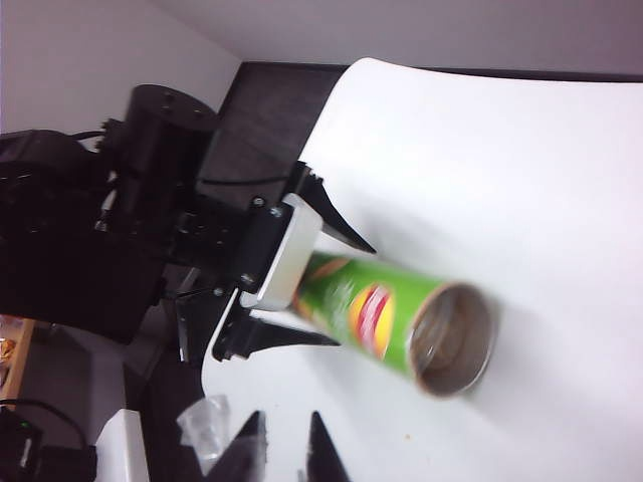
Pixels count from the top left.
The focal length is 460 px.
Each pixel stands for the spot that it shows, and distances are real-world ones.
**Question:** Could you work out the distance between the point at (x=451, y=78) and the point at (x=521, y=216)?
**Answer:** 171 mm.

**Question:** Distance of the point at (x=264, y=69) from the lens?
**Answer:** 2748 mm.

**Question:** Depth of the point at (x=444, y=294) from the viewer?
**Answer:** 272 mm.

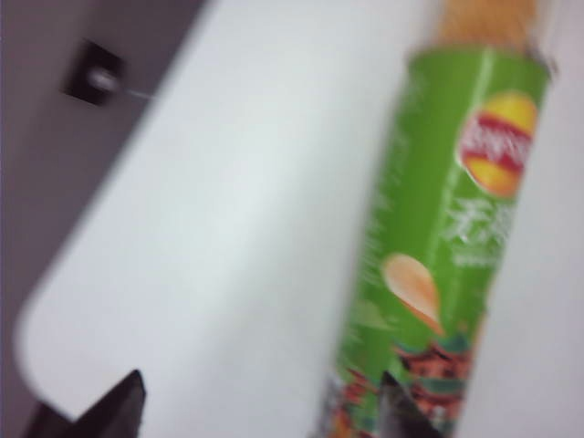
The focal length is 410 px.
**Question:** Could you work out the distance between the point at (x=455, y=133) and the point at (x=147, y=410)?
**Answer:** 248 mm.

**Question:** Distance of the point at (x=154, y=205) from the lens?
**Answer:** 273 mm.

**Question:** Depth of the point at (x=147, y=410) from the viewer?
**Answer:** 270 mm.

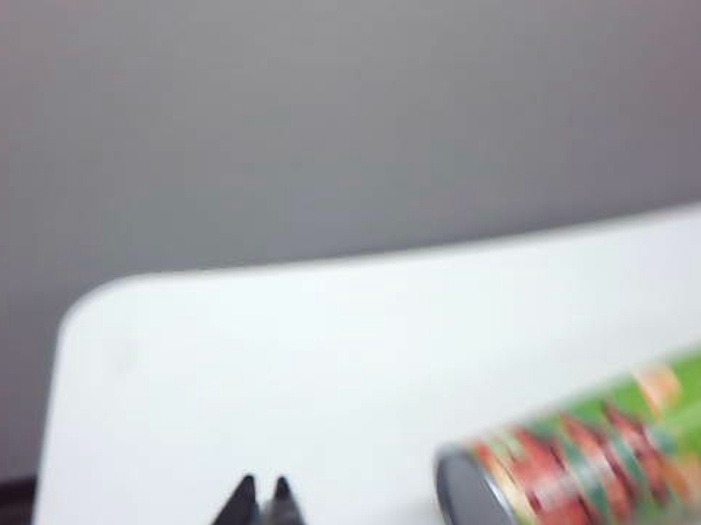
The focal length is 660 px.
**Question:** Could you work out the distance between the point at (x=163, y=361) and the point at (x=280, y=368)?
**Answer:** 70 mm.

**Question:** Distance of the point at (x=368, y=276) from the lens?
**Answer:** 457 mm.

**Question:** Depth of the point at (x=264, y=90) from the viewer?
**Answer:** 697 mm.

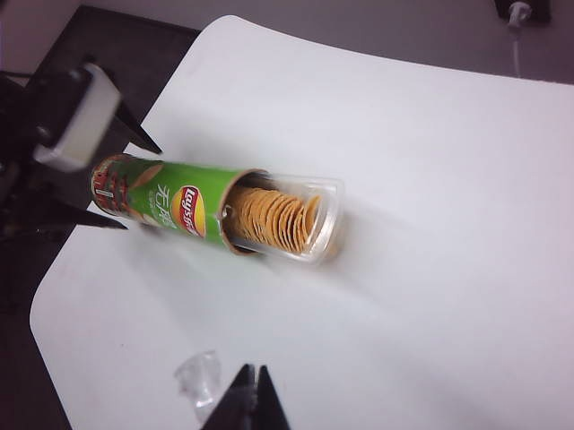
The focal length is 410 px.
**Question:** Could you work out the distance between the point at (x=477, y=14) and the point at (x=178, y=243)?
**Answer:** 654 mm.

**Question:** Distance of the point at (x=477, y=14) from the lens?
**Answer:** 715 mm.

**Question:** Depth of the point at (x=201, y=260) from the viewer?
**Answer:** 385 mm.

